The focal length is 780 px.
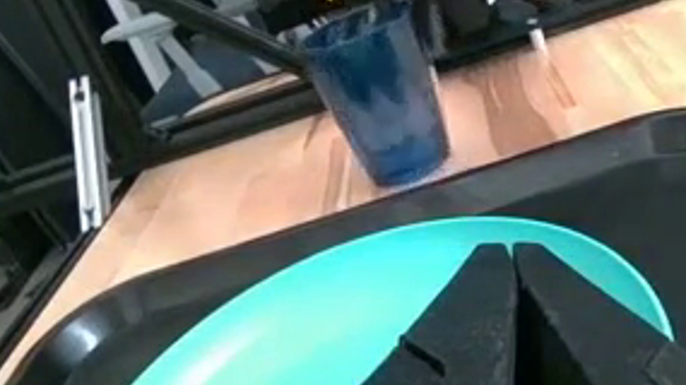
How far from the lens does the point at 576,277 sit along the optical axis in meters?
0.090

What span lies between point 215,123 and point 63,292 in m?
0.247

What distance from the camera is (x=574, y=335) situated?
0.075 meters

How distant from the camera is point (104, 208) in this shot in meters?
0.728

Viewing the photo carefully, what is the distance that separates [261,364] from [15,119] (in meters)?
2.744

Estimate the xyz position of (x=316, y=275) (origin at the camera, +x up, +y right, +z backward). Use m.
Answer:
(-0.043, -0.012, -0.420)

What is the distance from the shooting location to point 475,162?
540 mm

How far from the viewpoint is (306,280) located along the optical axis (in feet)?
1.378

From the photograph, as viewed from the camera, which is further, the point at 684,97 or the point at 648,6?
the point at 648,6

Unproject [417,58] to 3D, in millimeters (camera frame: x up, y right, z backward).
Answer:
(89, 51, -514)

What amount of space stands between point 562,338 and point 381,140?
457 millimetres

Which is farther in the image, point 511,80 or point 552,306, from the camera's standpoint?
point 511,80

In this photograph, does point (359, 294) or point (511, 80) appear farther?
point (511, 80)

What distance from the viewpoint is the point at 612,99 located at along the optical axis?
0.547m

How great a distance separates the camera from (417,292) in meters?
0.401

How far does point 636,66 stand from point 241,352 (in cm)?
37.4

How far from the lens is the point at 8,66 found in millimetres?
2949

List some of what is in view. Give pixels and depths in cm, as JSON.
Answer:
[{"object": "cup", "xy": [379, 90], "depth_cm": 50.7}, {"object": "round turquoise plate", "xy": [261, 345], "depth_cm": 40.6}]
